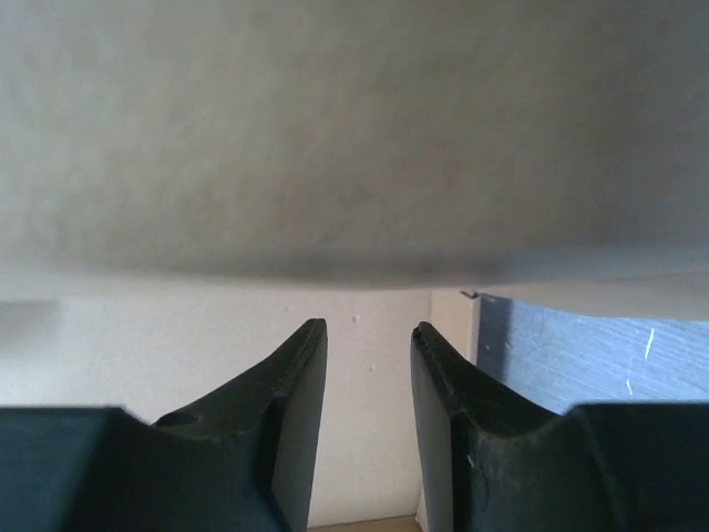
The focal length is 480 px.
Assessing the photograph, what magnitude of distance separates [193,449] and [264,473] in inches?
0.97

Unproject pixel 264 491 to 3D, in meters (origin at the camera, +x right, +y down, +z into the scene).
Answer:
(-0.012, 0.031, 0.066)

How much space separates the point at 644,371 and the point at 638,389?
1.1 centimetres

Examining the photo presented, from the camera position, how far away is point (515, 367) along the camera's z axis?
0.278 m

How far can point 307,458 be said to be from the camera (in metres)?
0.108

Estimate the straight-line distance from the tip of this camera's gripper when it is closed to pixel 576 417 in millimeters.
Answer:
116

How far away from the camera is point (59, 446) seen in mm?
33

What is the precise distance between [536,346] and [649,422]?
0.253m

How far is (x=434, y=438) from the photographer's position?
0.292 feet

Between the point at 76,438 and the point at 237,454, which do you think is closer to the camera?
the point at 76,438

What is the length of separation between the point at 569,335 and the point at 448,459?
0.213 m

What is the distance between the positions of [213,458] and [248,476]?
0.53 inches

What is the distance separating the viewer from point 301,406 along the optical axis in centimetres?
9.9

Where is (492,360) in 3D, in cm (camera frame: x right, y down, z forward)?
(8.4, 5.7, 28.5)

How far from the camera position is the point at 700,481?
30 millimetres

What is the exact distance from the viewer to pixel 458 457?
2.53 inches

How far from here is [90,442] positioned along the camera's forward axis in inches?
1.31

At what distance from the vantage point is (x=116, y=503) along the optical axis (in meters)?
0.036

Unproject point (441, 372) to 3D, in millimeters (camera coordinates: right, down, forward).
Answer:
(18, 22, 97)

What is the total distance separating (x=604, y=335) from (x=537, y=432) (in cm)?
23.8

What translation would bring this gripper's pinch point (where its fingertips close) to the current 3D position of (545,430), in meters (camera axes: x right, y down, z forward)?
(0.013, -0.006, -0.109)
